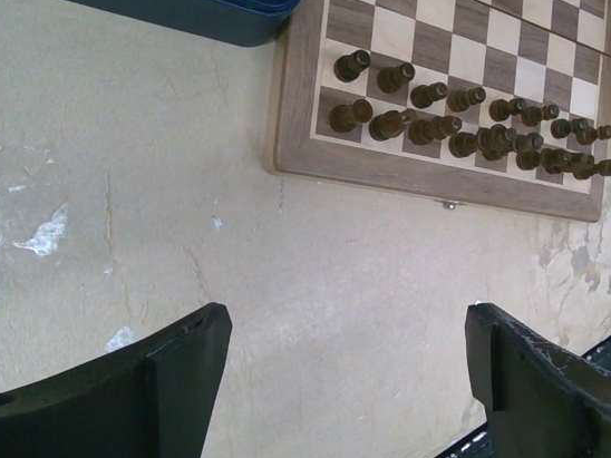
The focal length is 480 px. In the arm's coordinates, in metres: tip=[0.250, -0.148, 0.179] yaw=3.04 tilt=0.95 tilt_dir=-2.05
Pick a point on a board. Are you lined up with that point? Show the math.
Board: pixel (501, 25)
Going straight down, the gripper lands at: (240, 278)
Error right in the picture ≈ 0.180 m
Error up in the picture ≈ 0.186 m
Picture right, in the arm's axes = (cos(yaw), sin(yaw)) = (cos(3.04), sin(3.04)) = (-0.995, 0.101)
Picture up, in the arm's axes = (-sin(yaw), cos(yaw)) = (-0.101, -0.995)
Move = error right · picture right + error up · picture up = 0.180 · (-0.995, 0.101) + 0.186 · (-0.101, -0.995) = (-0.198, -0.167) m
Target = tip + move = (0.250, -0.148) + (-0.198, -0.167) = (0.052, -0.315) m
Length of the move = √((-0.198)² + (-0.167)²) = 0.259 m
Lined up (within 0.02 m)? 0.259 ≥ 0.02, so no
